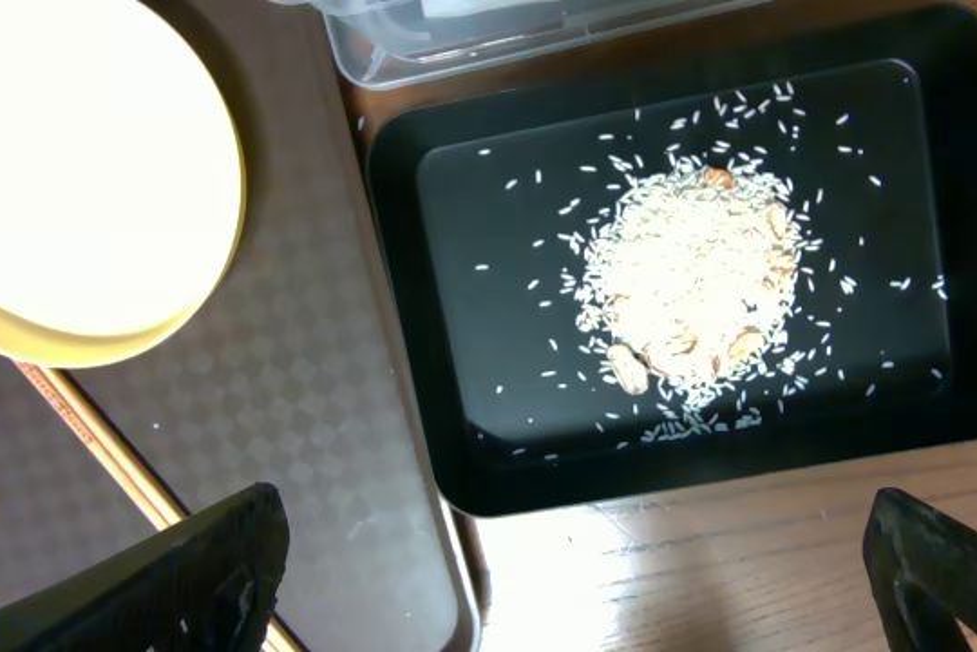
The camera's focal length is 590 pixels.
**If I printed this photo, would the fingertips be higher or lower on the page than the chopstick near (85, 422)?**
lower

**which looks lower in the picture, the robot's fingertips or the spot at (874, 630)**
the spot at (874, 630)

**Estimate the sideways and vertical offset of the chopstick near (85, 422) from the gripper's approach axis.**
left by 26.1 centimetres, down by 10.7 centimetres

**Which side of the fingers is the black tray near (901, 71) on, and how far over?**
right by 15.7 centimetres

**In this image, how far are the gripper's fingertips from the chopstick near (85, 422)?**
33.9 centimetres

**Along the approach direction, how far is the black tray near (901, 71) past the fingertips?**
23.1 centimetres

